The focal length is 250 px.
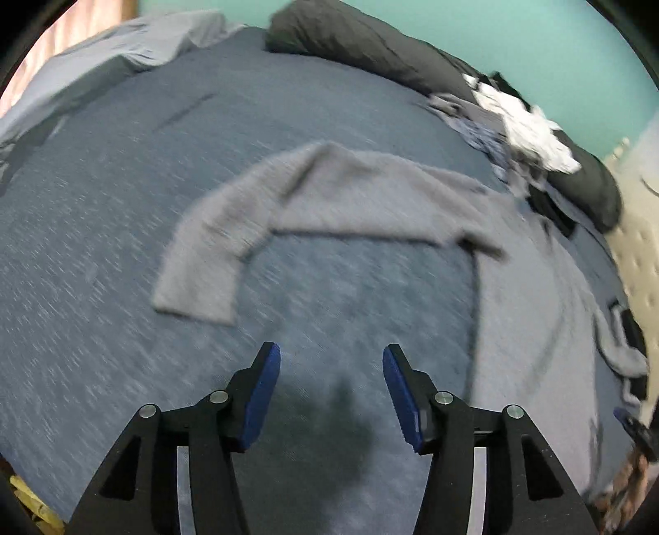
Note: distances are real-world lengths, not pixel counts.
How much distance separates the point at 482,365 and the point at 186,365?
304 mm

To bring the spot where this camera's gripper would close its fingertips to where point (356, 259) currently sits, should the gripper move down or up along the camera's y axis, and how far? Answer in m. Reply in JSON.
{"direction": "up", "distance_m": 0.057}

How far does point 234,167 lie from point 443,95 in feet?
2.325

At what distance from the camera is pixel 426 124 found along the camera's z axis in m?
0.517

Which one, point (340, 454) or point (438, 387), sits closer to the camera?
point (340, 454)

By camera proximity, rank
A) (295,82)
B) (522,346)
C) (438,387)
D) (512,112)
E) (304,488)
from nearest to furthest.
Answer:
(304,488) → (438,387) → (522,346) → (295,82) → (512,112)

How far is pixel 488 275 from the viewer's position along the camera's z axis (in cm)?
30.6

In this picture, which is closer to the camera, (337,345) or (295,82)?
(337,345)

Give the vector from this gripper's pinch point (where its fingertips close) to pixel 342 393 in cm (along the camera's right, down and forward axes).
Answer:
(1.2, 6.3, 7.5)

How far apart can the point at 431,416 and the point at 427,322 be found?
204 mm

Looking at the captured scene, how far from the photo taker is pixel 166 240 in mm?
214

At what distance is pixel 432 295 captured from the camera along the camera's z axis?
0.275 metres

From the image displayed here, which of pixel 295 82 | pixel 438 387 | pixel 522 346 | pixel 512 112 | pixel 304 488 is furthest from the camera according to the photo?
pixel 512 112

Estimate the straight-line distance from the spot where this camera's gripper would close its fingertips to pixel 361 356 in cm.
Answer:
10.5

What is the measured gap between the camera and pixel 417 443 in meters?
0.065

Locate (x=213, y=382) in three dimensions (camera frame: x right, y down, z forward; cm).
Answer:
(-9.3, 8.1, 17.6)

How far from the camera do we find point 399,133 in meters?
0.443

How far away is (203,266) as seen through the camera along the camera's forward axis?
0.215 metres

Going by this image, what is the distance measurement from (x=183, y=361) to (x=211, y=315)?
4.8 cm

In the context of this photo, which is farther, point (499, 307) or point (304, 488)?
point (499, 307)

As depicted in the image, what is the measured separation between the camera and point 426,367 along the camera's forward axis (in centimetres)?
23.8

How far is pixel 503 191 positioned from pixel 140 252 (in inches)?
27.99

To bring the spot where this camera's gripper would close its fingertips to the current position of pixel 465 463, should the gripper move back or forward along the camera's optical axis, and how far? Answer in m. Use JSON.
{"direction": "back", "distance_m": 0.084}

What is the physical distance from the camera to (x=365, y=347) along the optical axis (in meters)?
0.230

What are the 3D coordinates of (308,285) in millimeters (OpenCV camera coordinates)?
(-20, 4, 239)

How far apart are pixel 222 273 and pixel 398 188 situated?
25.0cm

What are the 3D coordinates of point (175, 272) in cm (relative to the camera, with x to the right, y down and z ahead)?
(-13.6, -0.8, 19.5)
